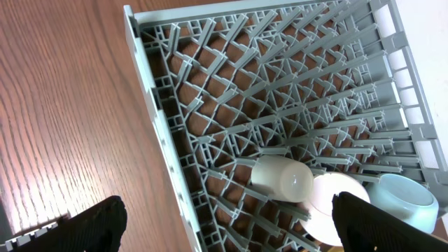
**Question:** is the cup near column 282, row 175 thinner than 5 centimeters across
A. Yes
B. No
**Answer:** B

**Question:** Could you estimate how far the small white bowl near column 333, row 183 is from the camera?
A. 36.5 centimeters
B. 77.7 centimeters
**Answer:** A

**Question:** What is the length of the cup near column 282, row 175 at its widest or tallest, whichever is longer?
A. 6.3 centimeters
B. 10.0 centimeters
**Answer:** B

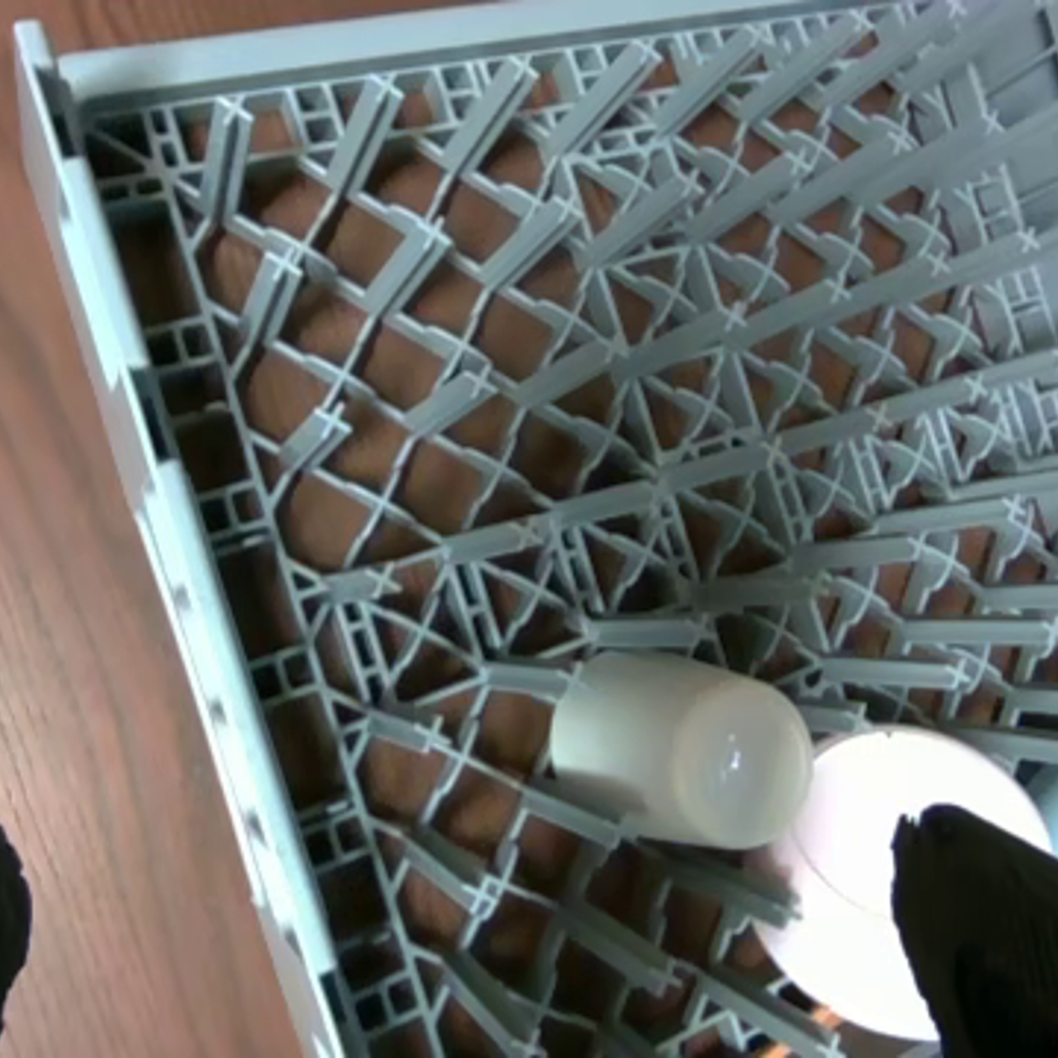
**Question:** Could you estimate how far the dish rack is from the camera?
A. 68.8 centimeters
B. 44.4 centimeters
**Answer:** B

